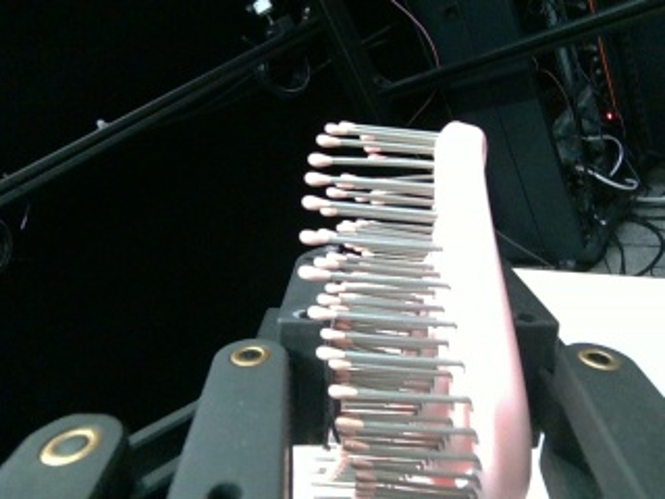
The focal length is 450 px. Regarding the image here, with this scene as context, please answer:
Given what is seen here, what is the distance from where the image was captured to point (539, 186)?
49.19 inches

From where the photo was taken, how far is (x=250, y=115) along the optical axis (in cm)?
112.0

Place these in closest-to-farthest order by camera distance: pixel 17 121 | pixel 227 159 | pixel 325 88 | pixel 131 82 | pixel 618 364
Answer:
pixel 618 364, pixel 17 121, pixel 131 82, pixel 227 159, pixel 325 88

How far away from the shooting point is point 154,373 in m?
1.035

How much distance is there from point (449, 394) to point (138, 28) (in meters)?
1.091

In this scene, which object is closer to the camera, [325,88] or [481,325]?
[481,325]

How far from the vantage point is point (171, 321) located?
3.449 feet

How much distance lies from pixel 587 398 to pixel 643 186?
192.8cm

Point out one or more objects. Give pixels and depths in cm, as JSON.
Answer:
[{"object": "hairbrush", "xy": [454, 312], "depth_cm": 7.4}]

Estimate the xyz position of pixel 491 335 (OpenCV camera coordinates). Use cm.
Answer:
(2.4, 1.3, 6.8)

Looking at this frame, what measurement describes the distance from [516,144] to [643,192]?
2.437 ft

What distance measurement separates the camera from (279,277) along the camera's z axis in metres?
1.202

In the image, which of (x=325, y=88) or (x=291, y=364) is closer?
(x=291, y=364)

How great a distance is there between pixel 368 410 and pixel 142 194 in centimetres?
101.2

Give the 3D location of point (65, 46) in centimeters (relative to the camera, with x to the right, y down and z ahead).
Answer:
(-51.0, -38.8, 88.2)

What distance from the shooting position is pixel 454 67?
111.4 centimetres

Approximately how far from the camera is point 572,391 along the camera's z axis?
0.209 ft

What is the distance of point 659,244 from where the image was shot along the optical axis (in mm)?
1367
